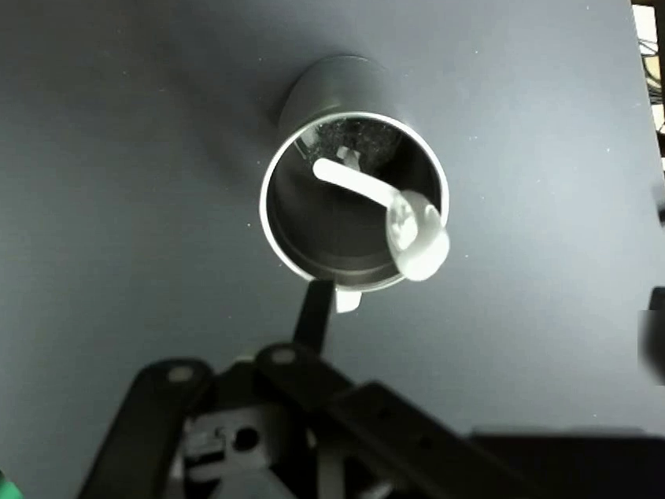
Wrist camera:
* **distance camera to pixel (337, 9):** 44 cm
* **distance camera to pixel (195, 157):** 49 cm
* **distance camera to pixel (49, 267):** 53 cm
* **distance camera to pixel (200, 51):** 45 cm
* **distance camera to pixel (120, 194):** 50 cm
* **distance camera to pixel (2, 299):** 54 cm
